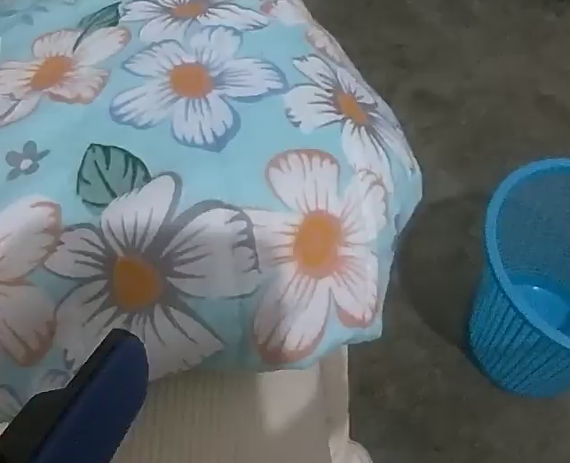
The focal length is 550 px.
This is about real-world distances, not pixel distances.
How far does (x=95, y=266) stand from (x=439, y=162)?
0.75 metres

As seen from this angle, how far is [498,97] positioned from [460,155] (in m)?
0.19

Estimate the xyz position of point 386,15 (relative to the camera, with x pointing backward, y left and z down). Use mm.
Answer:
(-1087, -208, -459)

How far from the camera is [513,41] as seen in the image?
1.05m

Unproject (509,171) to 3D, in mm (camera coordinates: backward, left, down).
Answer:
(-825, -358, -94)

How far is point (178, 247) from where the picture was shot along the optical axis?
15.6cm

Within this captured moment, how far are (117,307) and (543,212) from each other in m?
0.56

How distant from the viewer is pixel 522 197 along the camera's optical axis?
1.805 feet

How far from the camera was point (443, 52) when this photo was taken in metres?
1.01

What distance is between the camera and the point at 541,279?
0.68m

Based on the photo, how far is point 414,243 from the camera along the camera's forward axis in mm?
746

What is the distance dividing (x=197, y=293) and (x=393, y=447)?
1.643 feet

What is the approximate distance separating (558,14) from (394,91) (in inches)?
22.43

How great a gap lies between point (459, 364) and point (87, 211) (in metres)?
0.58

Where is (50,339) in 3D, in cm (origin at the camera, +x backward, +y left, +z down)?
(-15.3, 7.2, 3.3)

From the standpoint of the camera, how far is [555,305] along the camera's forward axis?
2.212 feet

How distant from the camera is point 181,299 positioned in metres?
0.16

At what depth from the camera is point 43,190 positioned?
16.2 centimetres
